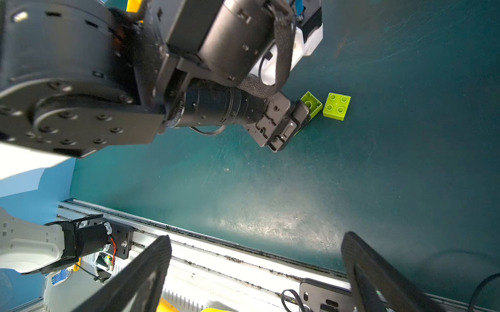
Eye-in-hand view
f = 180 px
Forward gap along the gripper's pointing direction between gripper tips and the square lime lego @ (337, 101) (metres)? Tell me briefly. Answer: The square lime lego @ (337, 101): 0.214 m.
Which way to the square lime lego @ (337, 101) from the tool tip, left or right? Answer in a sentence. Answer: I'd say right.
Which one, up or down in the camera frame, makes the tool point straight at the square lime lego @ (337, 101)? Tell me briefly. Answer: Up.
